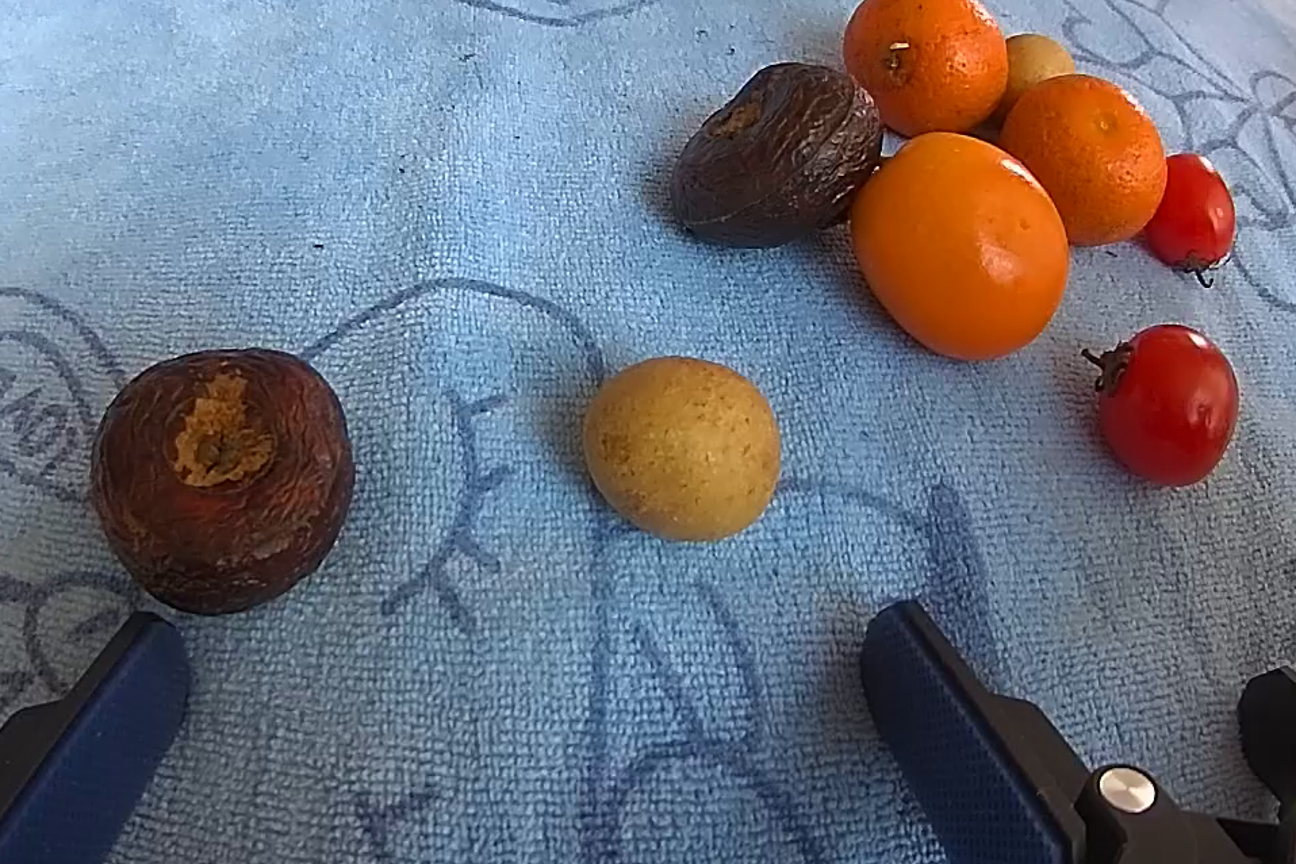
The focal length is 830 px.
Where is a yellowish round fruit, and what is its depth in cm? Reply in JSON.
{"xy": [679, 437], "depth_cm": 10.7}
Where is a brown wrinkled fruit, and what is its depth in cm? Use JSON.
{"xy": [221, 468], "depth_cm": 10.5}
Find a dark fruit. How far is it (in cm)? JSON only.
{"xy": [785, 157], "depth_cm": 13.4}
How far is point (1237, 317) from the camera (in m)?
0.141
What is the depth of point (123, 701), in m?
0.086
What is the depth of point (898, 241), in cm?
12.5
